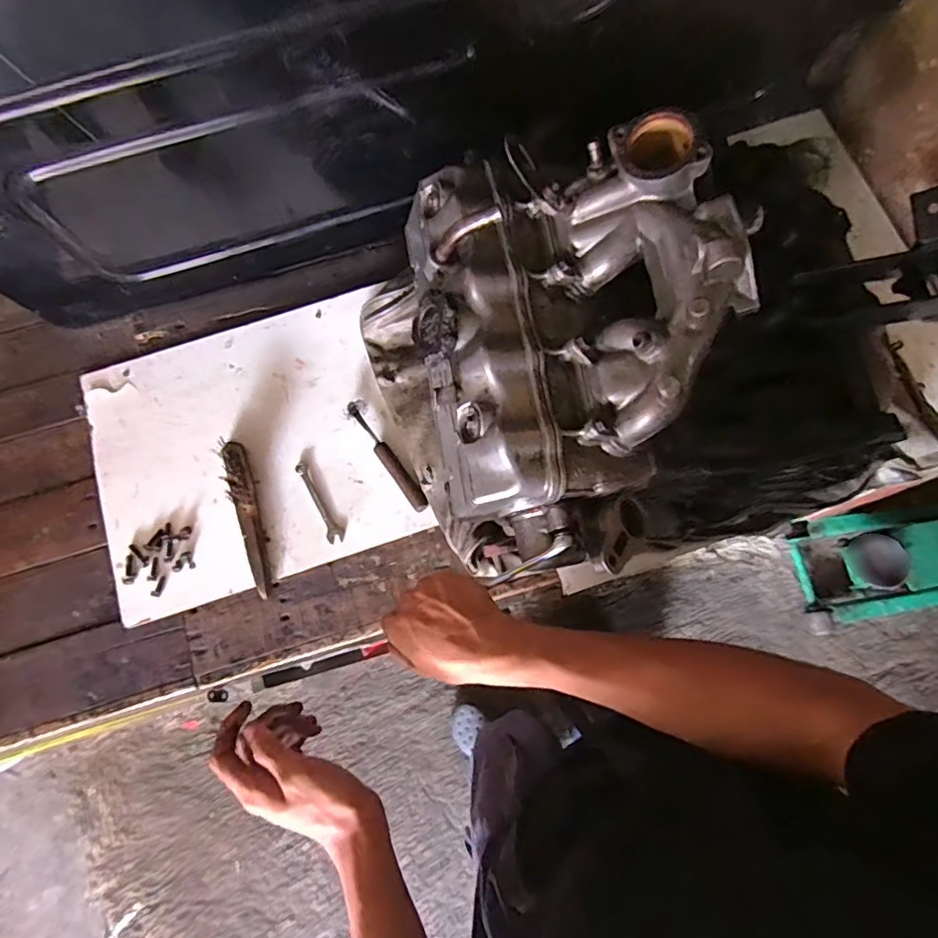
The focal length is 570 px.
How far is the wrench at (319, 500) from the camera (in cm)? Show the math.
Edges: (302, 461), (338, 540)
Real size across the line of sight ≈ 11.5 cm
Apparent size = √((338 - 302)² + (540 - 461)²) = 87 px
Distance = focal length × real size / apparent size = 570 × 11.5 / 87 = 75.3 cm
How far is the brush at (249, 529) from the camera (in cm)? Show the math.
Edges: (230, 440), (265, 599)
Real size across the line of sight ≈ 20.9 cm
Apparent size = √((265 - 230)² + (599 - 440)²) = 163 px
Distance = focal length × real size / apparent size = 570 × 20.9 / 163 = 73.1 cm
